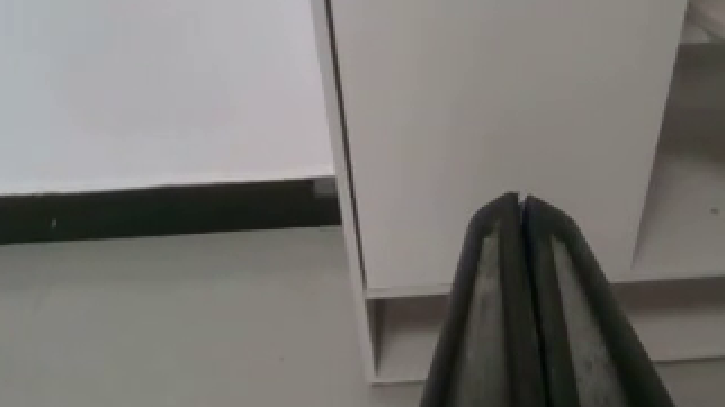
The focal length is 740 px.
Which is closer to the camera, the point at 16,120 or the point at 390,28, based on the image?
the point at 390,28

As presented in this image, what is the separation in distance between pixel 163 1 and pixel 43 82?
0.17 metres

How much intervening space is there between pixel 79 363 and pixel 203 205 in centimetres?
22.8

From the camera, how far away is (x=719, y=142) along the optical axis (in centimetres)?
78.4

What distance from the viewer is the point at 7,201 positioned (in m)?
0.93

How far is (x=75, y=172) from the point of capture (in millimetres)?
910

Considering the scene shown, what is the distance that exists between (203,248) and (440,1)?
522 millimetres

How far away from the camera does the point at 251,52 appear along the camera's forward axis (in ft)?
2.66

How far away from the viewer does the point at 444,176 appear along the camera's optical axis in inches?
22.49

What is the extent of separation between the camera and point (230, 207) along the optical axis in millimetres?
930

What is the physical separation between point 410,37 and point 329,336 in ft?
1.32

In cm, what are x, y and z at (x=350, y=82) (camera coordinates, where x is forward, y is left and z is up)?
(51.5, 0.7, 8.2)

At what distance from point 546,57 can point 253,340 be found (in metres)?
0.46

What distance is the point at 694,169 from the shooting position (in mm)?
758

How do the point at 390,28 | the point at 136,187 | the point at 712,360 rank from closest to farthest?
the point at 390,28 → the point at 712,360 → the point at 136,187

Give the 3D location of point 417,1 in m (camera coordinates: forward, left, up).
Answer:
(0.480, -0.037, 0.130)

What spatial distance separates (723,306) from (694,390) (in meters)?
0.11

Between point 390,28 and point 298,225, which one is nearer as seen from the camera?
point 390,28

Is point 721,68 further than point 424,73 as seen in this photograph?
Yes

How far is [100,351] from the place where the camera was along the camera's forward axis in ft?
2.70

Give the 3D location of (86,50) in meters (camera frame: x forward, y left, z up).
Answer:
(0.814, 0.281, 0.156)

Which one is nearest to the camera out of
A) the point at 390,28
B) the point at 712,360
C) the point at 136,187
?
the point at 390,28

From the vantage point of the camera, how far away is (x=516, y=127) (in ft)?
1.79
